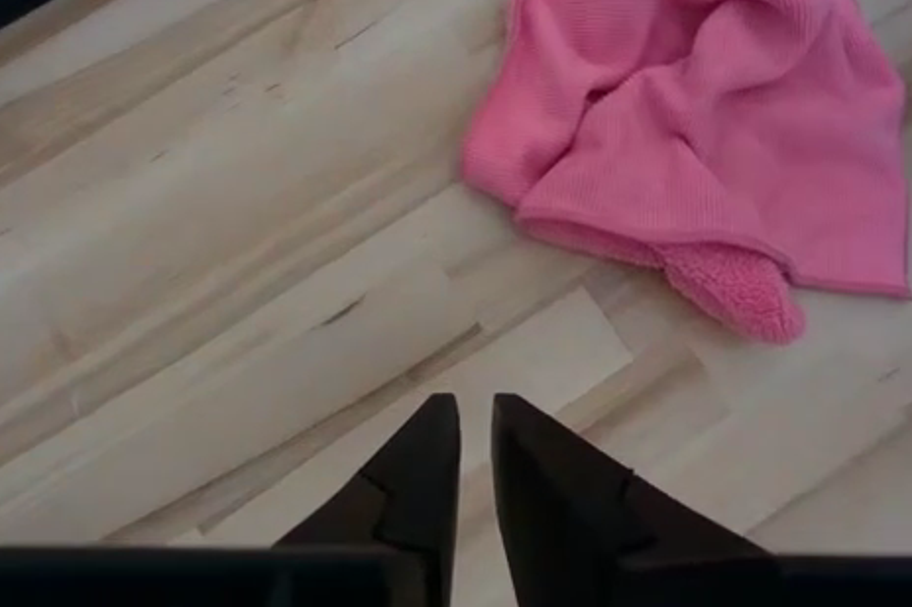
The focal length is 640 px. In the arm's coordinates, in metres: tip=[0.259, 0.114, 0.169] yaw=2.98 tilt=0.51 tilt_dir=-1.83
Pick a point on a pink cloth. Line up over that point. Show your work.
Pink cloth: pixel (684, 138)
Where the gripper would land: (419, 425)
Offset right in the image ≈ 0.112 m
Offset up in the image ≈ 0.123 m
Image right, in the arm's axes = (cos(yaw), sin(yaw)) = (cos(2.98), sin(2.98)) = (-0.987, 0.161)
Image up, in the arm's axes = (-sin(yaw), cos(yaw)) = (-0.161, -0.987)
Move = offset right * image right + offset up * image up = 0.112 * (-0.987, 0.161) + 0.123 * (-0.161, -0.987) = (-0.130, -0.103) m
New position = tip + move = (0.259, 0.114) + (-0.130, -0.103) = (0.129, 0.011) m
Distance to move = sqrt((-0.130)^2 + (-0.103)^2) = 0.166 m
Lined up to begin with (within 0.02 m)? 0.166 >= 0.02, so no
